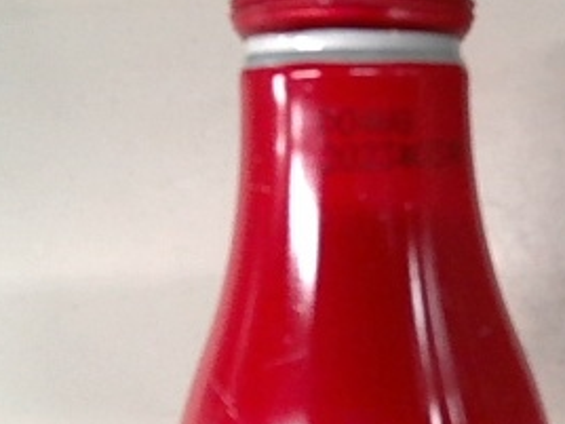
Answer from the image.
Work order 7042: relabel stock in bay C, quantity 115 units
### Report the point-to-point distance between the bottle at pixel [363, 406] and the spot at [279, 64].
approximately 4.0 cm

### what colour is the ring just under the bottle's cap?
The ring is a silvery white.

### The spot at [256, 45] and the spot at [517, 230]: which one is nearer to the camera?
the spot at [256, 45]

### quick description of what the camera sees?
A close, slightly blurry view of the neck and shoulders of a shiny bottle with faint dark printing near the top, against a plain pale background.

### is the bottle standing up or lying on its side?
It's standing upright.

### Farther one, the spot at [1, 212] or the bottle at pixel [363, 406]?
the spot at [1, 212]

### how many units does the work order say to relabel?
It says to relabel 115 units.

